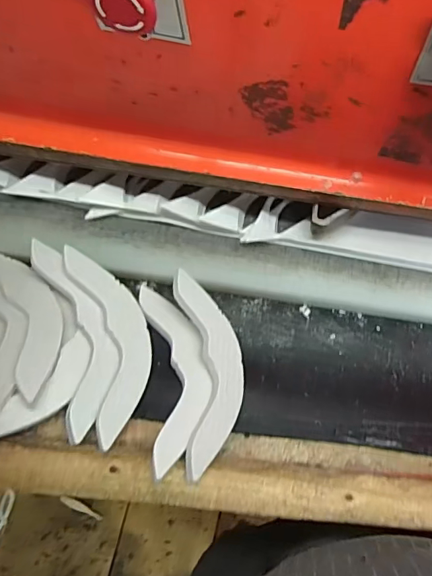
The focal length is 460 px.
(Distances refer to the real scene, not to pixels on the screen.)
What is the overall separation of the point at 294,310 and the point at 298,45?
0.900 feet

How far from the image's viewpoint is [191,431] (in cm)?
42.2

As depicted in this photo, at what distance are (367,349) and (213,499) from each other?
212 millimetres

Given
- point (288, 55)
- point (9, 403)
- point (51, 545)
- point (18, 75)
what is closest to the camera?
point (288, 55)

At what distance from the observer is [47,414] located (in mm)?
448

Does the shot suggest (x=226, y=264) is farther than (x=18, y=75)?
Yes

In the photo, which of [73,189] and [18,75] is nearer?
[18,75]

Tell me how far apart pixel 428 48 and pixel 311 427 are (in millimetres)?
333

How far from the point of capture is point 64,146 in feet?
1.49

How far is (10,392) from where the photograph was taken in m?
0.45

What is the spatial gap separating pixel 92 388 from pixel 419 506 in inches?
12.31

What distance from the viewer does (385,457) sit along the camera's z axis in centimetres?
42.5

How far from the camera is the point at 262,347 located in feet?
1.60

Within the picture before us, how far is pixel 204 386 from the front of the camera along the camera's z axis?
44.7 cm

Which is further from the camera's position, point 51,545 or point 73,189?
point 51,545

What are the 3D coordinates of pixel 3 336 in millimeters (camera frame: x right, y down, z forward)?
(-186, 44, 481)

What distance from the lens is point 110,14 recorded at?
0.28 m

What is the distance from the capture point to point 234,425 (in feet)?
1.44

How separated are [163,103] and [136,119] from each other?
0.04 metres

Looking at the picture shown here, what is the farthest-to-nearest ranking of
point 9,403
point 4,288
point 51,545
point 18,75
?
point 51,545, point 4,288, point 9,403, point 18,75

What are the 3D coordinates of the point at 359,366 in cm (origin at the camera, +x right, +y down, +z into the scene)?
(15.6, 8.3, 46.8)

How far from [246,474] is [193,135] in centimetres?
30.2

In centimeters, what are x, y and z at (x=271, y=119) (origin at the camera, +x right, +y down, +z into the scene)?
(5.1, -13.8, 37.3)
